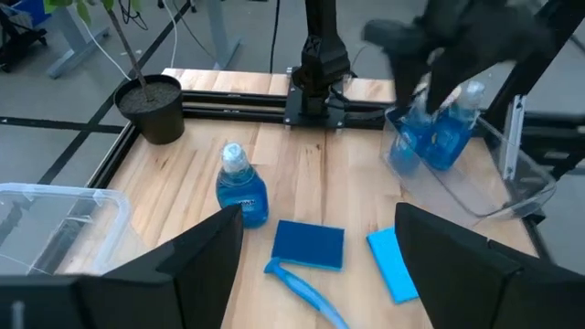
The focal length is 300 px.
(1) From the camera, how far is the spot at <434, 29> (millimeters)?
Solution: ~296 millimeters
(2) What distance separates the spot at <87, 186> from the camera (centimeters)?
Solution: ~51.2 centimeters
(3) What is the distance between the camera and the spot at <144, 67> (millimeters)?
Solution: ~2310 millimeters
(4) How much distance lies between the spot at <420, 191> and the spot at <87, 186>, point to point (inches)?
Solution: ~22.4 inches
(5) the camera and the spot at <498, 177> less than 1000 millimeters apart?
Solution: yep
